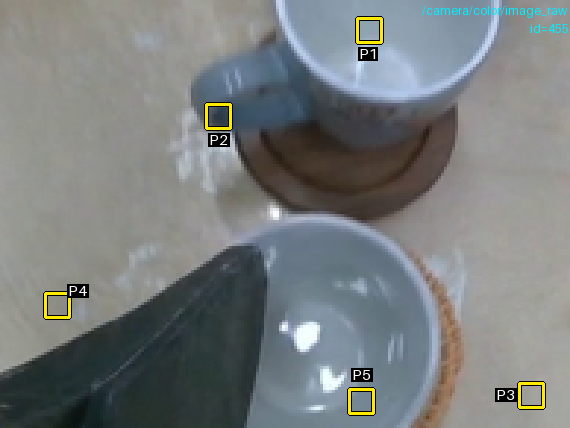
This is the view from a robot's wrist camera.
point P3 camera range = 30.7 cm
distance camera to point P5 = 22.5 cm
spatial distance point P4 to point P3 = 17.8 cm
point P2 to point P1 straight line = 7.3 cm
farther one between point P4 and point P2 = point P4
